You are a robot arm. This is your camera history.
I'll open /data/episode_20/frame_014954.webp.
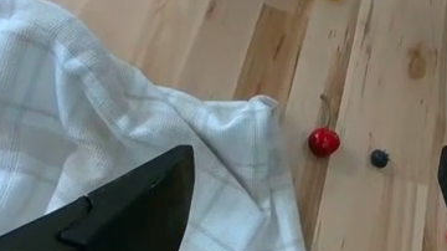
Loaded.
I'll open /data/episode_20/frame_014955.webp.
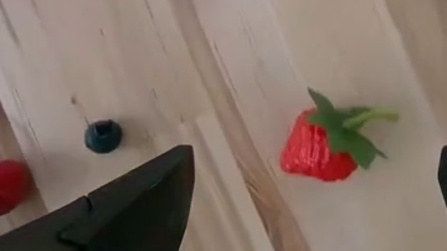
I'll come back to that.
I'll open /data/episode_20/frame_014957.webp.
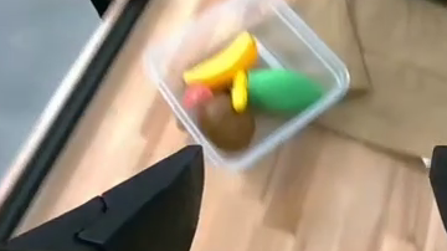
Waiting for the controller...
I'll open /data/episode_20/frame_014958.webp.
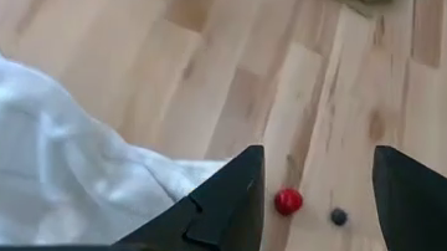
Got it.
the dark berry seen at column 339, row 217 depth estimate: 344 millimeters
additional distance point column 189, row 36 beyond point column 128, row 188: 103 millimeters
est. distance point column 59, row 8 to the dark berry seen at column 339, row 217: 307 millimeters
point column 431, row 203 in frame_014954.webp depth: 310 millimeters
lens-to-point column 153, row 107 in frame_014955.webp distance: 193 millimeters
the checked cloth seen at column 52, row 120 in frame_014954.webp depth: 264 millimeters
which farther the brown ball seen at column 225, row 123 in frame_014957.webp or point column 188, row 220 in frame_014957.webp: The brown ball seen at column 225, row 123 in frame_014957.webp
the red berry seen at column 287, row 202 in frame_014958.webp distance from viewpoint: 331 millimeters
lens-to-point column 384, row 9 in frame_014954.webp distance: 360 millimeters
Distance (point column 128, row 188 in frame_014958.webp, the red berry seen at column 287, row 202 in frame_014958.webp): 126 millimeters
